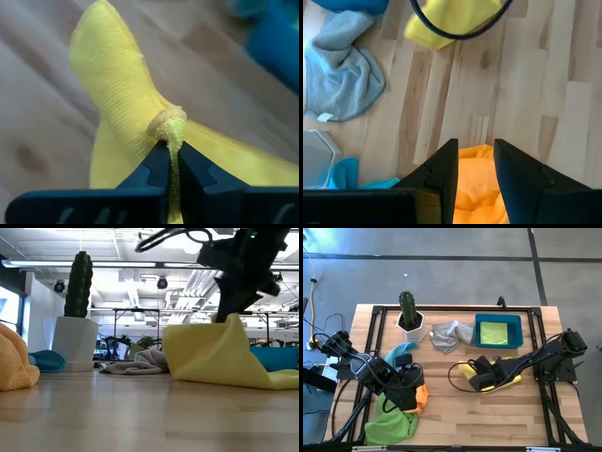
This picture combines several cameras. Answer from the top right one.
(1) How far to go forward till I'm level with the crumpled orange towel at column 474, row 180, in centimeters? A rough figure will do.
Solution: 17 centimeters
